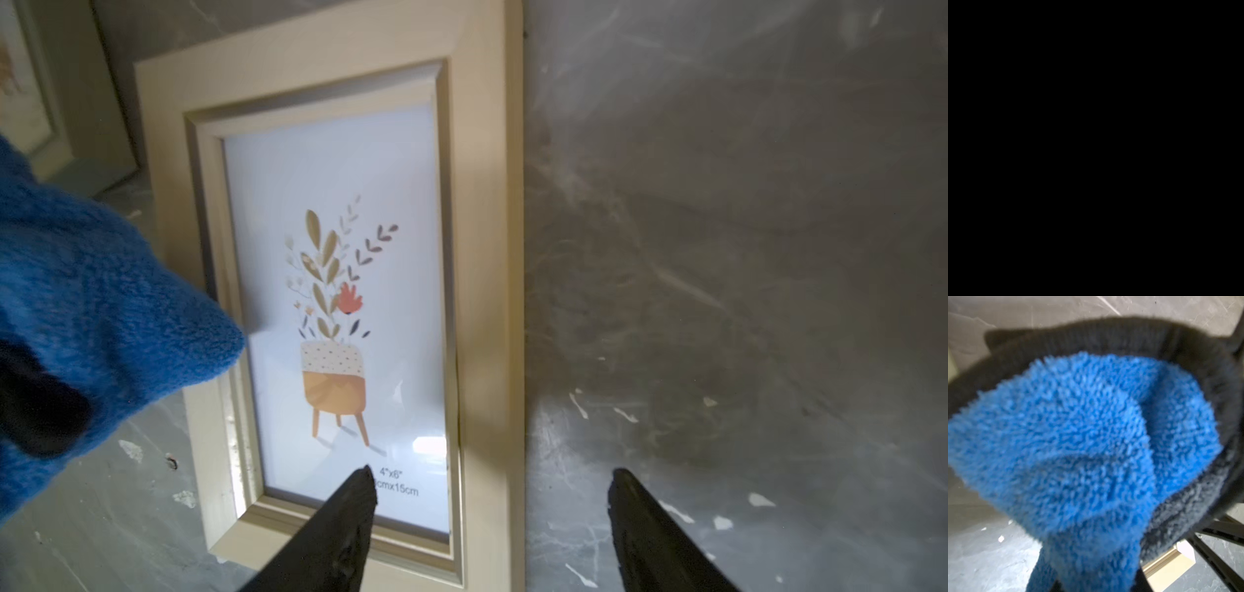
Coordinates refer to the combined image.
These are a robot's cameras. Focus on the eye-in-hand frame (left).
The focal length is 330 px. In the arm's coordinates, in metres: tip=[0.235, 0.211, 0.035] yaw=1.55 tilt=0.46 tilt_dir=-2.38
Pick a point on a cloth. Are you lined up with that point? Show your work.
Cloth: at (103, 317)
Spot straight below the gripper: (498, 446)
Gap right in the picture ≈ -0.110 m
Gap up in the picture ≈ 0.043 m
Picture right, in the arm's axes = (cos(yaw), sin(yaw)) = (cos(1.55), sin(1.55)) = (0.021, 1.000)
Picture up, in the arm's axes = (-sin(yaw), cos(yaw)) = (-1.000, 0.021)
Move = gap right × picture right + gap up × picture up = -0.110 × (0.021, 1.000) + 0.043 × (-1.000, 0.021) = (-0.045, -0.109) m
Goal = tip + move = (0.235, 0.211) + (-0.045, -0.109) = (0.190, 0.102) m
Distance to move = √((-0.045)² + (-0.109)²) = 0.118 m
Lined up (within 0.02 m)? 0.118 ≥ 0.02, so no
